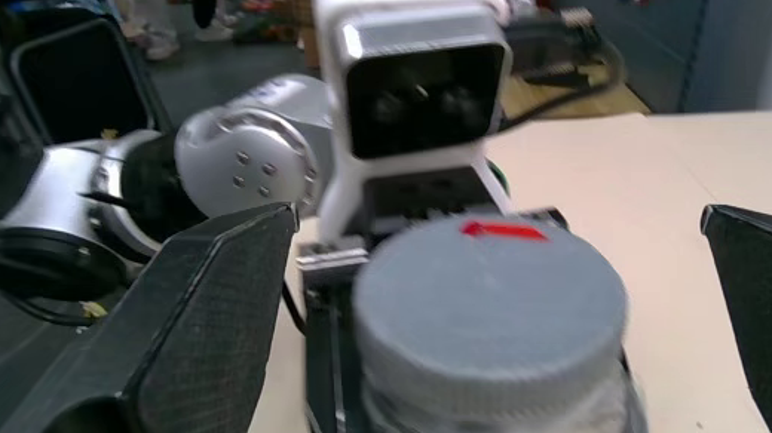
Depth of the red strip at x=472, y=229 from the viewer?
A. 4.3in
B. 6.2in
A.

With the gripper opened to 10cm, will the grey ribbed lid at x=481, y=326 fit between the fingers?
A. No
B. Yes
B.

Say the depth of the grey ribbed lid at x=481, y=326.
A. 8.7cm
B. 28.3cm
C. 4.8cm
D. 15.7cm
A.

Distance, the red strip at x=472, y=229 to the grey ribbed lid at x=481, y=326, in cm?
2.6cm.

